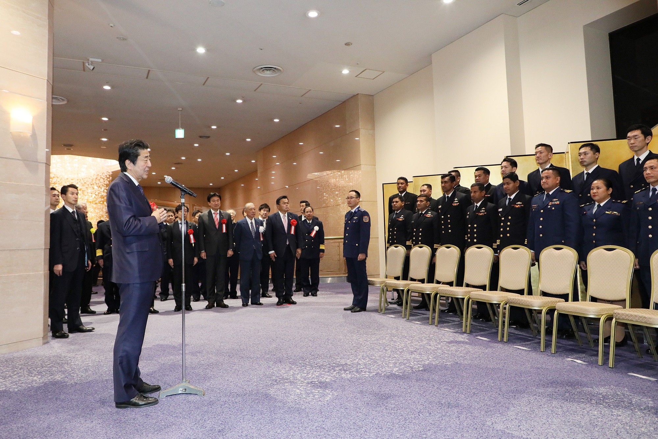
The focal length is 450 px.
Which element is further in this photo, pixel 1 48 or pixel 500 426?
pixel 1 48

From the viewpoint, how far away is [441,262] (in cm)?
552

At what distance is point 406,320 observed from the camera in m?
5.37

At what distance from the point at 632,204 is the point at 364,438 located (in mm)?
3250

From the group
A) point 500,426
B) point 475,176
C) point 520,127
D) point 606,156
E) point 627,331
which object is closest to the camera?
point 500,426

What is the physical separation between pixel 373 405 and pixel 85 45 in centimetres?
791

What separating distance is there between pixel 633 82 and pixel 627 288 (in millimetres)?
4043

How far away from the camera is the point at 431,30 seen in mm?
7535

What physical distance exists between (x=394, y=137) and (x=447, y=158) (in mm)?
2194

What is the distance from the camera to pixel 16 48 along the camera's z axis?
451cm

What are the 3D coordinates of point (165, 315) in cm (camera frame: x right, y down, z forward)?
(-231, 135, 633)

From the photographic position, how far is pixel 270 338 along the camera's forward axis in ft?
14.8

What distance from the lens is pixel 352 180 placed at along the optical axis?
1097 cm

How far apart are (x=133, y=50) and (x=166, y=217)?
6.54 metres

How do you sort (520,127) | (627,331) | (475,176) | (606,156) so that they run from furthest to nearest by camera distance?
1. (520,127)
2. (475,176)
3. (606,156)
4. (627,331)

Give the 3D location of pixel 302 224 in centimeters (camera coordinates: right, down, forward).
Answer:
(-50, 9, 830)

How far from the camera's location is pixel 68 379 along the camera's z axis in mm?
3266

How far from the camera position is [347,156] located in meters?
11.2

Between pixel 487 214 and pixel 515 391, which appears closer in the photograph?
pixel 515 391

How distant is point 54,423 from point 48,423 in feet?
0.13

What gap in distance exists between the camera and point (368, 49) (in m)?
8.28

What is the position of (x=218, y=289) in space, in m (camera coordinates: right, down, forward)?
(-1.69, 1.08, 6.85)

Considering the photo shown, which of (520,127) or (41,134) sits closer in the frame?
(41,134)
